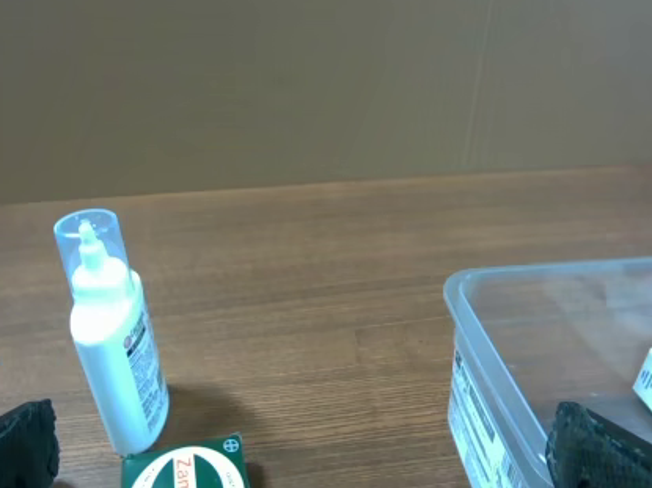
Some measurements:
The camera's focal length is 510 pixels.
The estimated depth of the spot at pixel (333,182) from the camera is 63cm.
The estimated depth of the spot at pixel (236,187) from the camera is 61cm.
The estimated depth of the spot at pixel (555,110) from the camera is 62cm.
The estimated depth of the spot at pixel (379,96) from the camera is 58cm.
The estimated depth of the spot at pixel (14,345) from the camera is 37cm.
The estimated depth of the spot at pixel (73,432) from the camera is 30cm.
